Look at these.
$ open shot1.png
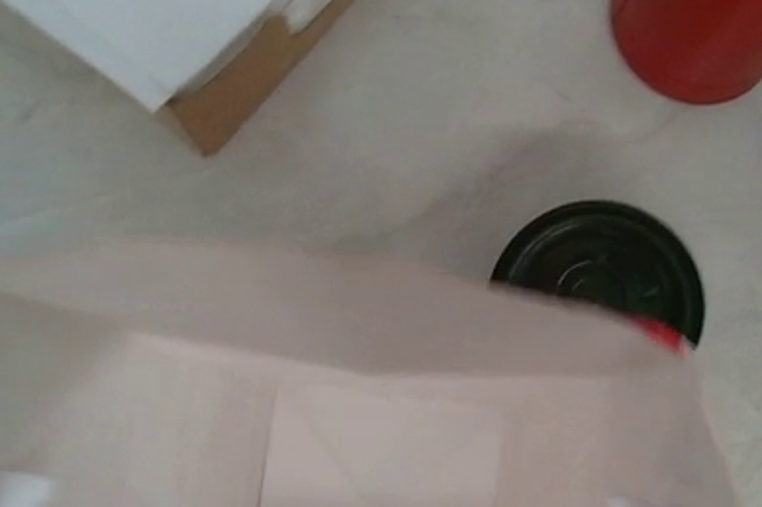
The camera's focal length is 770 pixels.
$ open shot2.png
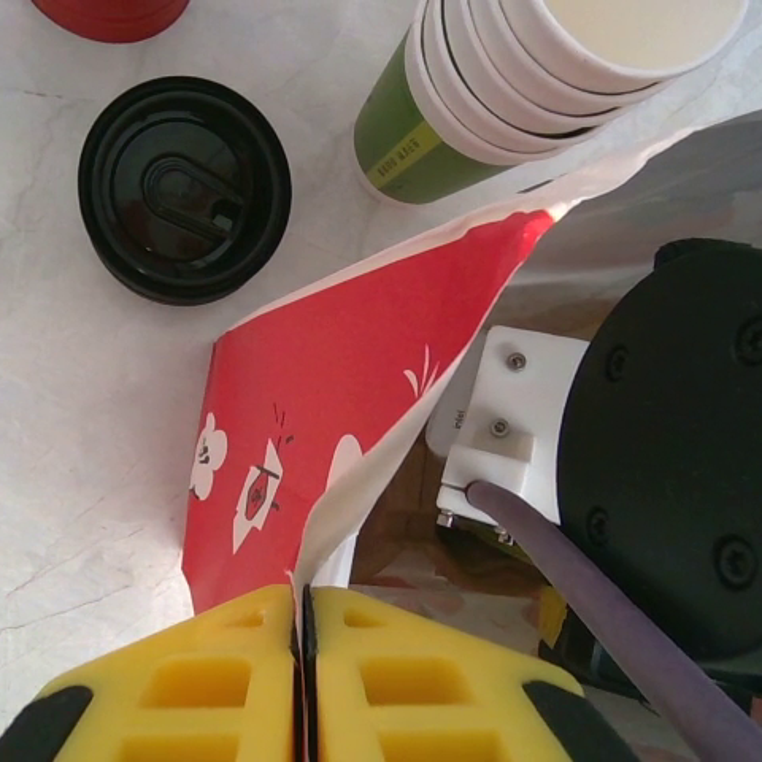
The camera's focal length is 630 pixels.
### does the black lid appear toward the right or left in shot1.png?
right

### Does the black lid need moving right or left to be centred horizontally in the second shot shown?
right

